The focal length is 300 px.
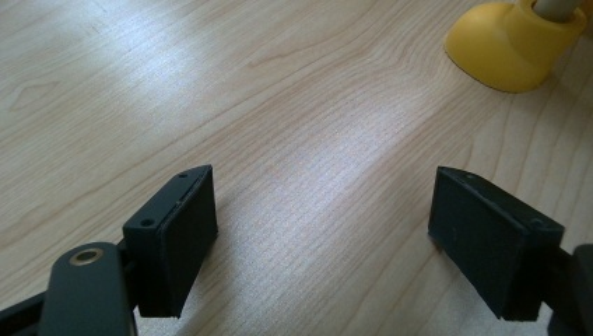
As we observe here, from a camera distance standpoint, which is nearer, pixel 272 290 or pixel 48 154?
pixel 272 290

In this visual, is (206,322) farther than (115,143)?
No

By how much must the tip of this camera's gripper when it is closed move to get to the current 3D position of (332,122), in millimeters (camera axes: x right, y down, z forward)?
(5, -26, 12)

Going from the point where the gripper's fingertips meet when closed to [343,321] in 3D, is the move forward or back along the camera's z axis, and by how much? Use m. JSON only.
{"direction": "back", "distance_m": 0.024}

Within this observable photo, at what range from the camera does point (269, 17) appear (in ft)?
0.521

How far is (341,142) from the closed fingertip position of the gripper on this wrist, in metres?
0.021

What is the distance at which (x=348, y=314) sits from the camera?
0.091m

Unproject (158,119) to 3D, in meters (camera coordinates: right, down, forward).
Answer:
(-0.057, -0.020, 0.126)

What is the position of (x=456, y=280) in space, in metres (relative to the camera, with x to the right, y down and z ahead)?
(0.051, 0.035, 0.095)

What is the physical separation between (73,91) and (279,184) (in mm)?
103

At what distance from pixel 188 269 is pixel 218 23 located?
0.130m

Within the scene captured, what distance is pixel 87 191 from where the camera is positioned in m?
0.110

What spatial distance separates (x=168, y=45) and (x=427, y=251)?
0.145 metres

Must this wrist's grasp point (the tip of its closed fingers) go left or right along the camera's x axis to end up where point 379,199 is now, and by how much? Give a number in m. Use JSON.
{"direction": "right", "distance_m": 0.020}

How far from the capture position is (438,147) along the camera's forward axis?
0.119 m

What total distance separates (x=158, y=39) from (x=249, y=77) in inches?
2.12

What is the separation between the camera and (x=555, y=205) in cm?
10.8

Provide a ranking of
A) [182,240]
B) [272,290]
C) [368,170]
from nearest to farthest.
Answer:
[182,240], [272,290], [368,170]

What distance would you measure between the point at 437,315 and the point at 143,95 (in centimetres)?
13.9

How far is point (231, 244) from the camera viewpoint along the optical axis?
10.1cm

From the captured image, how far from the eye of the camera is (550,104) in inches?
5.13

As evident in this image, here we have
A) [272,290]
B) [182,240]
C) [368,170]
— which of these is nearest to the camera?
[182,240]

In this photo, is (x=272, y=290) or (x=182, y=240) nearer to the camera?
(x=182, y=240)

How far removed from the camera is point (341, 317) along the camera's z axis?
0.090 m

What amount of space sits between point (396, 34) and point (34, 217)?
17.2cm

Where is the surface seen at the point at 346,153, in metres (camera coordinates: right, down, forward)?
(0.019, -0.006, 0.118)

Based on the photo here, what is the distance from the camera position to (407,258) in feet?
0.324
